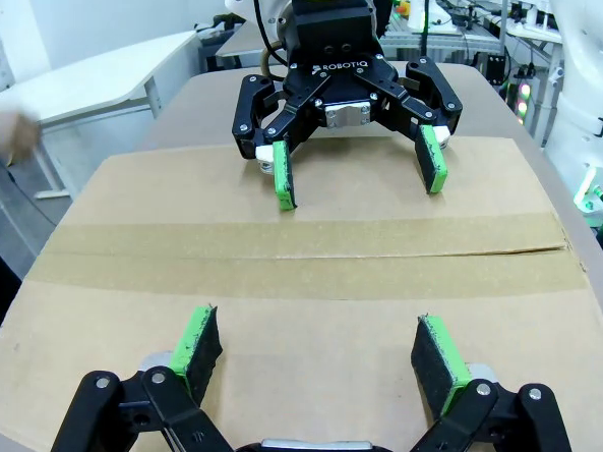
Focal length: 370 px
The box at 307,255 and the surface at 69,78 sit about 124cm from each other.
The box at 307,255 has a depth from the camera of 19cm.
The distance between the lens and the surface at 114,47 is 167cm.
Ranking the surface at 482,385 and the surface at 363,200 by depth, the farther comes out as the surface at 363,200.
